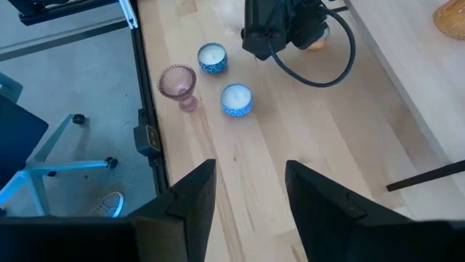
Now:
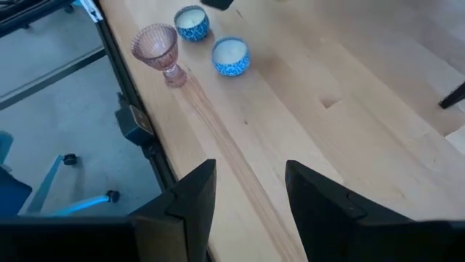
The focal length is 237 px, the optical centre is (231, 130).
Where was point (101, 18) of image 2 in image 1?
[136, 26]
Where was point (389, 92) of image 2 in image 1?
[353, 165]
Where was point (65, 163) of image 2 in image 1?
[74, 122]
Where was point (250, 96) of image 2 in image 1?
[244, 137]
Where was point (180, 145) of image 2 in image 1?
[179, 163]
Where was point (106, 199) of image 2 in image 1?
[105, 164]
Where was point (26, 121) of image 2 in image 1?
[44, 72]
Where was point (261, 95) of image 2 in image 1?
[253, 139]
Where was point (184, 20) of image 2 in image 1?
[207, 53]
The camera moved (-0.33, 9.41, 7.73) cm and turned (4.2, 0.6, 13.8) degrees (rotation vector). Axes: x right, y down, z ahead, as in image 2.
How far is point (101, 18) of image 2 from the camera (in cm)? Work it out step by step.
Match in image 1: (136, 26)
Lens distortion: small
Corrected for the turn = (136, 26) rotated by (-4.2, -0.6, -13.8) degrees = (116, 71)
Parallax in y = 71 − 18 = 53 px
Pixels from centre = 71 − 130 = -59 px
Depth = (focal length × move down − pixels from centre × move ahead) / parallax = (237 × 9.41 − (-59) × 7.73) / 53 = (2230.17 − (-456.07)) / 53 = 2686.24 / 53 = 50.7 cm
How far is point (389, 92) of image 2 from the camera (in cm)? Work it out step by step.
Match in image 1: (353, 165)
Lens distortion: small
Corrected for the turn = (353, 165) rotated by (-4.2, -0.6, -13.8) degrees = (358, 152)
Parallax in y = 152 − 92 = 60 px
Pixels from centre = 152 − 130 = 22 px
Depth = (focal length × move down − pixels from centre × move ahead) / parallax = (237 × 9.41 − 22 × 7.73) / 60 = (2230.17 − 170.06) / 60 = 2060.11 / 60 = 34.3 cm
